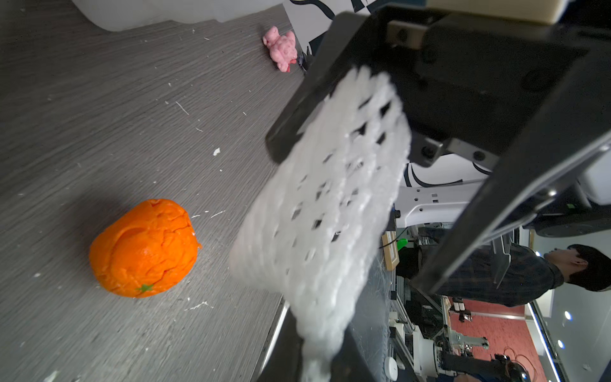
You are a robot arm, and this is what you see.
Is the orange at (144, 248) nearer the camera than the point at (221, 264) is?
yes
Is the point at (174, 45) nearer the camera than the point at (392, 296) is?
yes
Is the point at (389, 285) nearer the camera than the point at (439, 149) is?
no
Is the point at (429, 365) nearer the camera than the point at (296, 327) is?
no
